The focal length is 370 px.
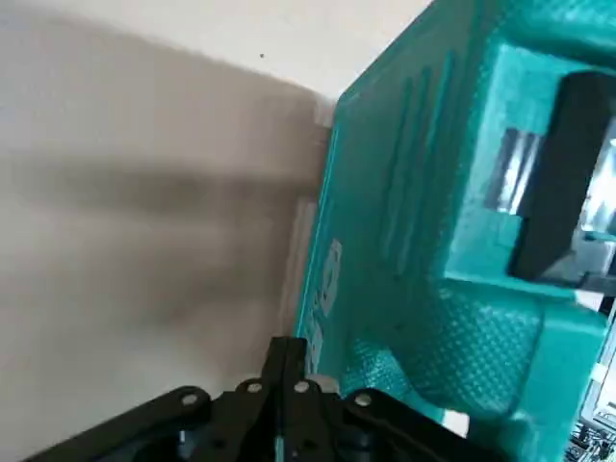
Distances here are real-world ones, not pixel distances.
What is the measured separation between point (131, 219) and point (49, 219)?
46mm

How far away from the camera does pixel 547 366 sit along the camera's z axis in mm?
91

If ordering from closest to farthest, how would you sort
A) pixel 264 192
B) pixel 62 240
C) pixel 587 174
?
1. pixel 587 174
2. pixel 62 240
3. pixel 264 192

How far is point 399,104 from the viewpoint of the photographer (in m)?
0.145

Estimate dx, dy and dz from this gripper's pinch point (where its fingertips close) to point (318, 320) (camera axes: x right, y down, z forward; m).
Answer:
(0.013, 0.000, 0.070)

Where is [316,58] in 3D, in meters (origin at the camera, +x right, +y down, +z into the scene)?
(0.005, -0.147, 0.307)

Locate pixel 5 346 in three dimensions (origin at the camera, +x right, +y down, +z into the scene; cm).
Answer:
(-18.4, 6.6, 22.4)

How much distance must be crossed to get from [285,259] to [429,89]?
241 mm

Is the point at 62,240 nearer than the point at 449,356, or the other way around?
the point at 449,356

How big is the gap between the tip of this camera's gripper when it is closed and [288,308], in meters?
0.205

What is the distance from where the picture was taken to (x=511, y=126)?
0.300ft

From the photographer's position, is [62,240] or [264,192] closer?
[62,240]

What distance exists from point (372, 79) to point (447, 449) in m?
0.174

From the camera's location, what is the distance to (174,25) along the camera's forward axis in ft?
0.776

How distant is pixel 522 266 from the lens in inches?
3.74

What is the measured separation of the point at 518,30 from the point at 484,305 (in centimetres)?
6.6

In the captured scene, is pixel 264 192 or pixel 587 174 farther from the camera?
pixel 264 192

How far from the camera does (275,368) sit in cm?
12.4

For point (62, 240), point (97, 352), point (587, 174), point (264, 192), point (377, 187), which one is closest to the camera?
point (587, 174)

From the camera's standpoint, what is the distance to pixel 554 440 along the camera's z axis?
0.093 metres

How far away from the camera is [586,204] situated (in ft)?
0.293

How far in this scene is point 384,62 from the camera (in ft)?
0.588

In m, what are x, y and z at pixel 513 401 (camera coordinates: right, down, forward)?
(0.051, 0.041, 0.092)

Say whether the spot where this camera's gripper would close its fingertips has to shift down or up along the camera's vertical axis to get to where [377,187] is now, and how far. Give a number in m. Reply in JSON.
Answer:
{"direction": "up", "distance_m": 0.071}

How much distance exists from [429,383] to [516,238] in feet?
0.142

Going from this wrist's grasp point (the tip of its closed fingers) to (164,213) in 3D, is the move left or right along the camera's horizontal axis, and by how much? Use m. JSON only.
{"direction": "left", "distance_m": 0.095}

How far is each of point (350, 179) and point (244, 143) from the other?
0.115m
